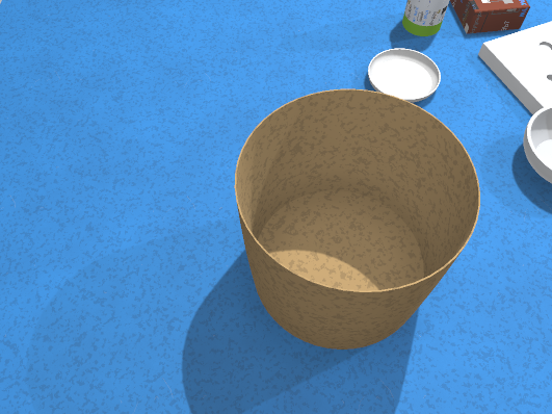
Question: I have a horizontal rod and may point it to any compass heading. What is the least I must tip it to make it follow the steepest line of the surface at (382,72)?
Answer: 1°

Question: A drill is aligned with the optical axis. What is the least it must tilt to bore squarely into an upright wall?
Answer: 58°

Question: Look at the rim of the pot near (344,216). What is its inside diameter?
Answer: 16 cm

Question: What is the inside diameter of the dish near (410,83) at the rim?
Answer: 8 cm

